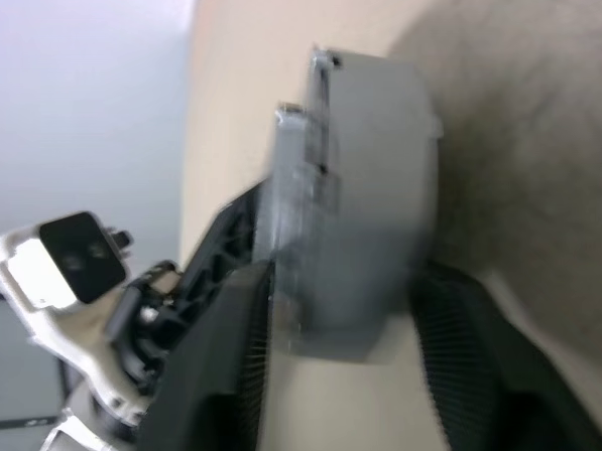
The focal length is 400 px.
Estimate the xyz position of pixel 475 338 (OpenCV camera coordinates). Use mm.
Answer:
(29, 19, 65)

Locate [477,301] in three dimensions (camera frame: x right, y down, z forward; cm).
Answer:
(3.1, 1.4, 7.0)

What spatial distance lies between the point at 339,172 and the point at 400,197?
0.013 m

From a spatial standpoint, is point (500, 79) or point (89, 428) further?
point (89, 428)

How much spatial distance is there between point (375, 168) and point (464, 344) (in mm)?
35

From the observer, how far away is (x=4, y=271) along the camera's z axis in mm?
164

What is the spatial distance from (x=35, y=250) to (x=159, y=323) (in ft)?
0.198

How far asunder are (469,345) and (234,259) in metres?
0.118

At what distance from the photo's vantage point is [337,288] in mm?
82

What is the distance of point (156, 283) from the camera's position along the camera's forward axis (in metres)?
0.183

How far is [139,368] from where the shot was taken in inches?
6.66

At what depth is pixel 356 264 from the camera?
0.080 metres

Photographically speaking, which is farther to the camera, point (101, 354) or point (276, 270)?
point (101, 354)

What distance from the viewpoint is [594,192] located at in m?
0.074

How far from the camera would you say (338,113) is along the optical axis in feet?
0.260

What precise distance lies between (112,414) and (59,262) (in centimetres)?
7.3

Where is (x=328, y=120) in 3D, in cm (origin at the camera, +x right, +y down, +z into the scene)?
(0.5, -2.1, 7.9)

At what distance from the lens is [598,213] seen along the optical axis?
0.073 metres

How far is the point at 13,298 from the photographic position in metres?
0.165

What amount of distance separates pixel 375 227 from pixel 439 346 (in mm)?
26
